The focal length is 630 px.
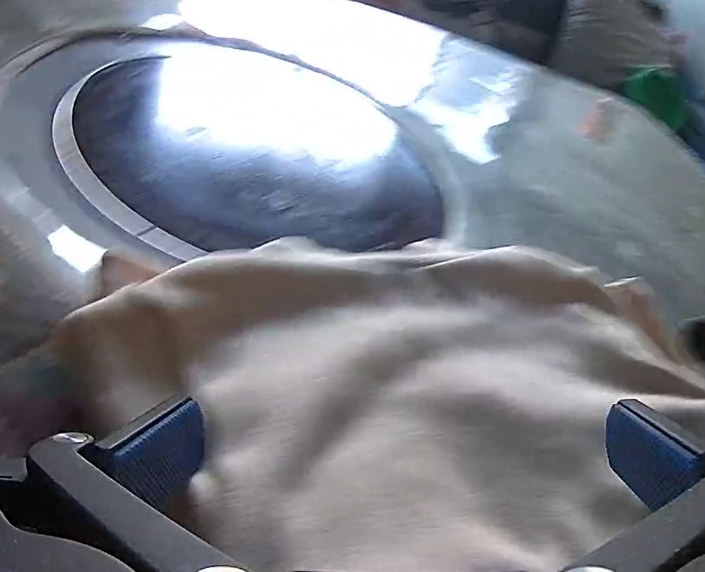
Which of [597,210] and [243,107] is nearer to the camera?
[243,107]

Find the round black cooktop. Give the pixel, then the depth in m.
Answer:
[242,157], 0.316 m

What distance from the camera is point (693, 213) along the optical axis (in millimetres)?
552

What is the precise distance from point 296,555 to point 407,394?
6.9cm

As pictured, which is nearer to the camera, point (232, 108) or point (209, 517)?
point (209, 517)

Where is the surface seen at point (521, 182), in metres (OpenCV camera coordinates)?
(0.119, -0.072, 0.425)

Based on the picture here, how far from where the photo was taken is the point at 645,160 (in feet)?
1.998

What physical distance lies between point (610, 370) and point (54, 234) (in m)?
0.224

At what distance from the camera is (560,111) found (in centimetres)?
61.7

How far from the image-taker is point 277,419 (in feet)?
0.561

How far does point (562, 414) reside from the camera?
0.663 ft

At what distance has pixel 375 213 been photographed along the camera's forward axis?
322 millimetres

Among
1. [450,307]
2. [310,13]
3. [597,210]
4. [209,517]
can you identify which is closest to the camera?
[209,517]

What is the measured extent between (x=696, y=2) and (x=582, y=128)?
2.504m

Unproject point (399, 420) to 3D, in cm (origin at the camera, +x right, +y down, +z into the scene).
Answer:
(1.4, 4.1, 18.7)

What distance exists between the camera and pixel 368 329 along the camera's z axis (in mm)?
210

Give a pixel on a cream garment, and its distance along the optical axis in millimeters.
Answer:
(402, 385), 197 millimeters

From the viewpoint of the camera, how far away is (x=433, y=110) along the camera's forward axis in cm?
46.9
